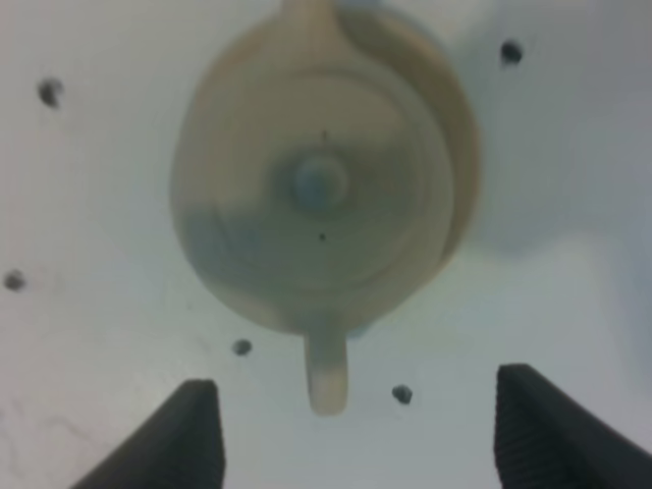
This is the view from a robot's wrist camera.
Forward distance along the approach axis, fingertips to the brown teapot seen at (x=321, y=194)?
0.114 m.

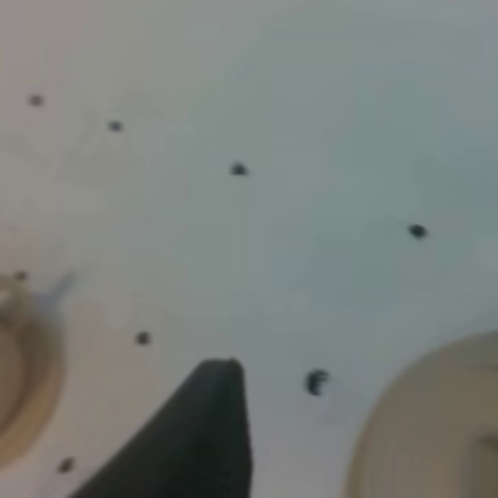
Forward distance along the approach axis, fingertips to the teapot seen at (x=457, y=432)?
0.072 m.

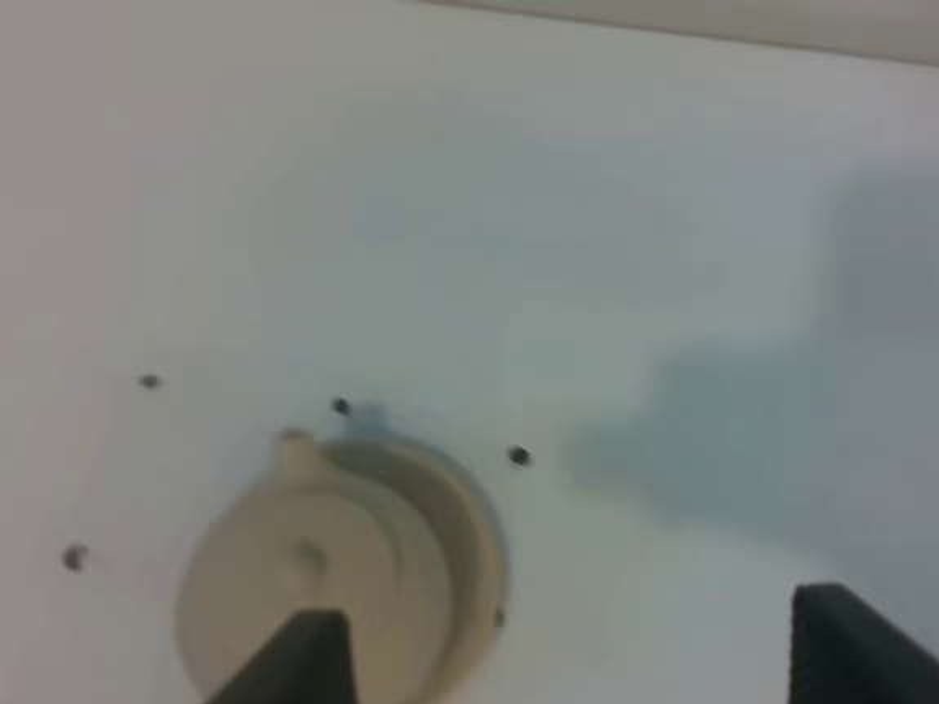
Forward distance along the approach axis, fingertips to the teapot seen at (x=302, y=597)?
0.157 m.

